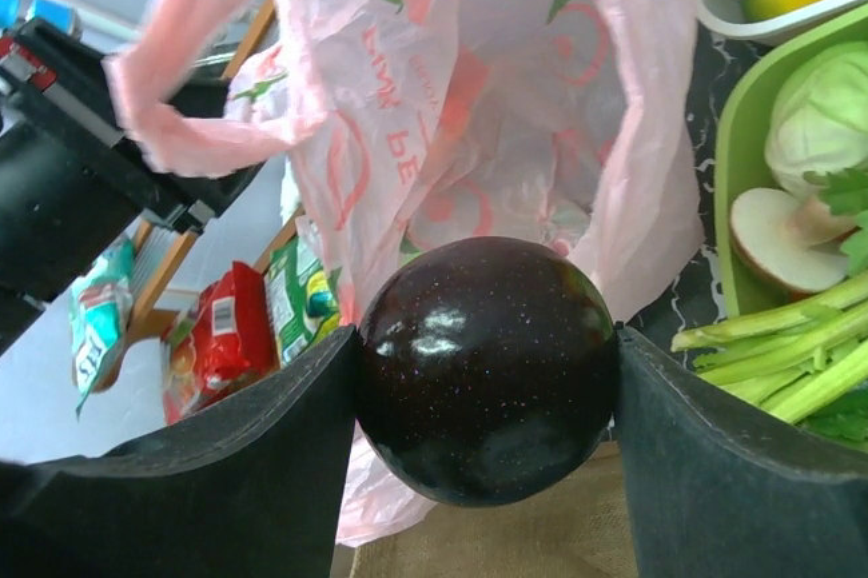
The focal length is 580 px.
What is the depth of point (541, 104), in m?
0.439
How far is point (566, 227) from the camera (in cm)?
45.5
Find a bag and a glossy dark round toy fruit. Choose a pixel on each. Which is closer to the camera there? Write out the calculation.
Bag: at (566, 154), depth ≈ 45.8 cm
Glossy dark round toy fruit: at (488, 370), depth ≈ 12.2 cm
Comparison: 12.2 < 45.8
Closer: glossy dark round toy fruit
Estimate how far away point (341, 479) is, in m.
0.122
